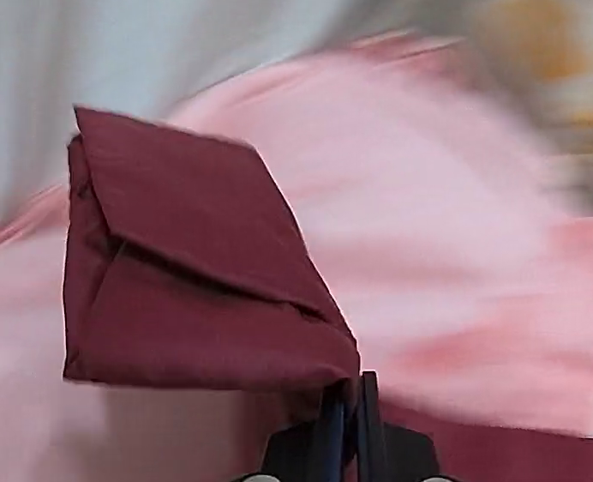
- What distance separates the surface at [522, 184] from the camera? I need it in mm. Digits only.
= 417
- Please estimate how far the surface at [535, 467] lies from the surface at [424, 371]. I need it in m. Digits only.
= 0.091
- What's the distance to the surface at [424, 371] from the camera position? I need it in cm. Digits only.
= 31.1
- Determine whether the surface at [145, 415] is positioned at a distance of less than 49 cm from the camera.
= yes
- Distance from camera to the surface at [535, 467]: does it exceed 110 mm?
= yes
